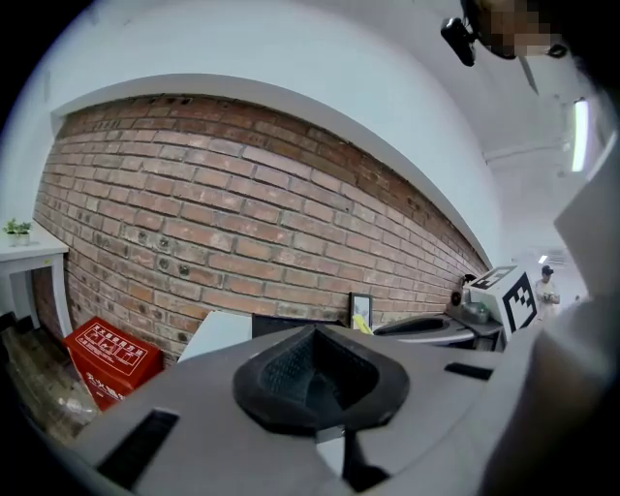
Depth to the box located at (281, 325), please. about 309 millimetres
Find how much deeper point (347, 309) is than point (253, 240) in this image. about 115 millimetres
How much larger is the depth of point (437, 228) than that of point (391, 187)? about 144 millimetres
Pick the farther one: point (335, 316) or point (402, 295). point (402, 295)
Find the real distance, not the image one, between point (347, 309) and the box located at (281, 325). about 317 millimetres
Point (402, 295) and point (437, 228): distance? about 496 millimetres
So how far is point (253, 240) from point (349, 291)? about 388 millimetres
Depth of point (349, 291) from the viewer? about 538 millimetres
